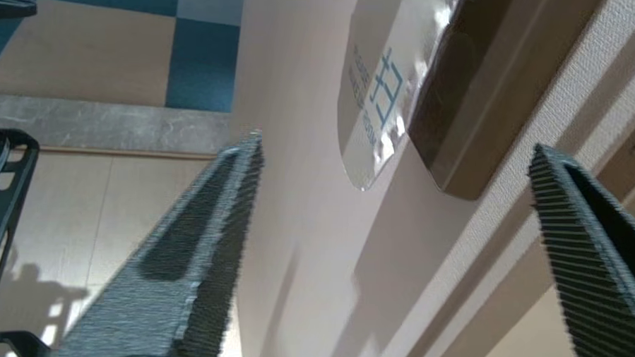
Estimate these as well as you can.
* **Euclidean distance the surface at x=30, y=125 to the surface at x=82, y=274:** 21.1 inches
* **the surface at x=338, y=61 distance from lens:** 16.5 inches
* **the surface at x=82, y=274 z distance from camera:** 42.4 inches
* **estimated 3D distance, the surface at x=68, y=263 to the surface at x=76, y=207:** 6.7 inches
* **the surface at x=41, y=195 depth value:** 47.5 inches
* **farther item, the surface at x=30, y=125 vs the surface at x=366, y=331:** the surface at x=30, y=125
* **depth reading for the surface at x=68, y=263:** 42.8 inches
